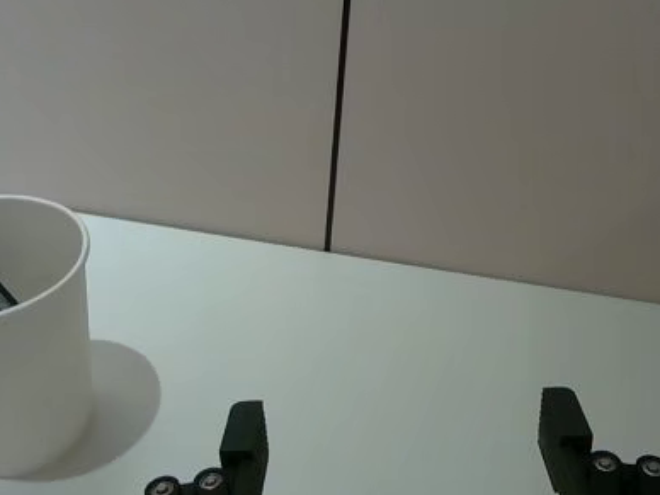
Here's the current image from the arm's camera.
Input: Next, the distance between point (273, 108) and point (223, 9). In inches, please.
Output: 2.6 in
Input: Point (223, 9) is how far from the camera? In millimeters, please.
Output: 394 mm
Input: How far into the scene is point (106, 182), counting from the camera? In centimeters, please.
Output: 49.3 cm
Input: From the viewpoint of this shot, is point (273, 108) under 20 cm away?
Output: nope
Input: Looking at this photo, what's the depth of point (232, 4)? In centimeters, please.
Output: 39.1 cm
